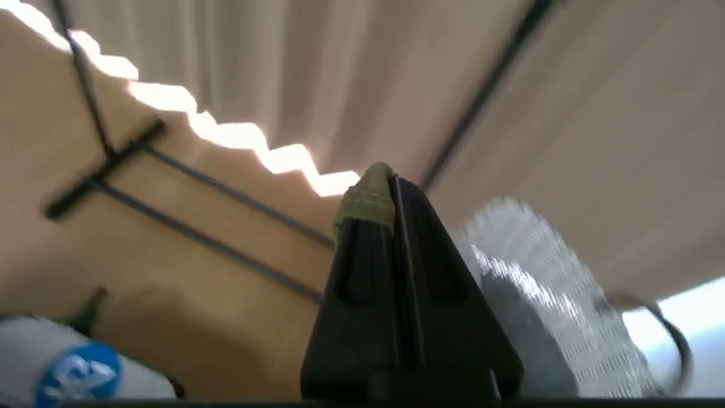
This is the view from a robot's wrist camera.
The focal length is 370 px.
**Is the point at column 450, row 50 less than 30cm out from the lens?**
No.

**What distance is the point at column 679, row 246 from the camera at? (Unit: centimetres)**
84.1cm.

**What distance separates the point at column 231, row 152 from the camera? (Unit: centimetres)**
102.2cm.

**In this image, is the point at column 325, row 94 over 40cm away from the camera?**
Yes.

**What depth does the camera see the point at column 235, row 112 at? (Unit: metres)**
1.018m.

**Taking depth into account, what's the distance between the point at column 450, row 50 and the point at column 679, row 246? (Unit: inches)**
27.3in.

